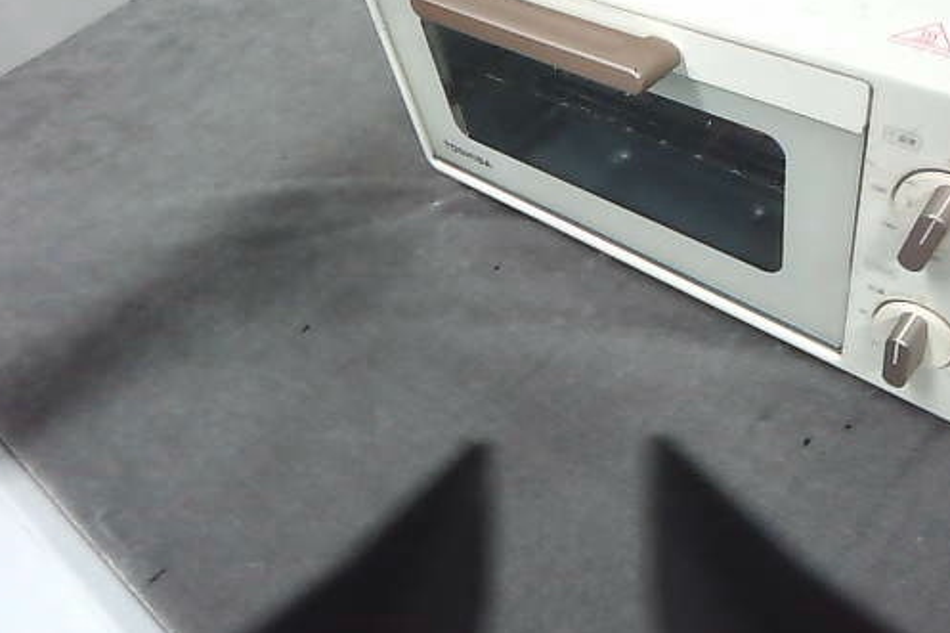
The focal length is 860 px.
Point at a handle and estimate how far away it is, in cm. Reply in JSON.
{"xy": [629, 62], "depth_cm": 34.3}
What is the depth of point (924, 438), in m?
0.418
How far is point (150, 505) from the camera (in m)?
0.464
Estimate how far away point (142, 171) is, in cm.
66.6
